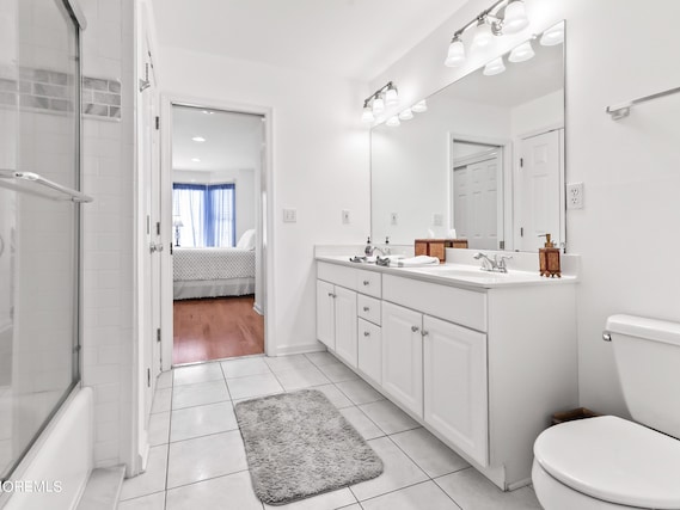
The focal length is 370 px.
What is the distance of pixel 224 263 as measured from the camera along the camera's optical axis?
5529 millimetres

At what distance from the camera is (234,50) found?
2.70 metres

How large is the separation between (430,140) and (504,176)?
28.7 inches

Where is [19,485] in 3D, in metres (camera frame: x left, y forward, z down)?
(0.76, 0.84, 0.54)

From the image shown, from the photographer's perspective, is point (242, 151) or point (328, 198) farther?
point (242, 151)

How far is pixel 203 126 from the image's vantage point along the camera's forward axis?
492cm

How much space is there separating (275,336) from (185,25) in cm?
229

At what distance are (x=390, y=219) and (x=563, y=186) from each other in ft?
4.87

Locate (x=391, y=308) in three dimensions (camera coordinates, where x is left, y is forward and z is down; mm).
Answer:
(-265, 1932, 280)

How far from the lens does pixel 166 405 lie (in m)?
2.06

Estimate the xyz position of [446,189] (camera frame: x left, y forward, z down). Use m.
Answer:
(-0.69, 2.42, -0.43)

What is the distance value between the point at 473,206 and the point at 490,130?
1.38 feet

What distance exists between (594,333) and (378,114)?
219 centimetres

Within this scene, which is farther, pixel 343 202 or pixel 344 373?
pixel 343 202

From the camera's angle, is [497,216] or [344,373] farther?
[344,373]

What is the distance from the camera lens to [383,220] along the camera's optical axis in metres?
3.10

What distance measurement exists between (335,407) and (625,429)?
4.25 ft

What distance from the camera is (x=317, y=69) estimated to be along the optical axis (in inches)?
119

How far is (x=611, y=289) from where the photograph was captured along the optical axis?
1459 mm

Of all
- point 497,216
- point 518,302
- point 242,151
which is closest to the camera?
point 518,302

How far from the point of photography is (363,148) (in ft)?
10.6

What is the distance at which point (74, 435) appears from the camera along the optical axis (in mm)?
1172

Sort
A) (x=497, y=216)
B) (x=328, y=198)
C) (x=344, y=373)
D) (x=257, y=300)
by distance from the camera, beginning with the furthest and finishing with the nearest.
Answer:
(x=257, y=300)
(x=328, y=198)
(x=344, y=373)
(x=497, y=216)
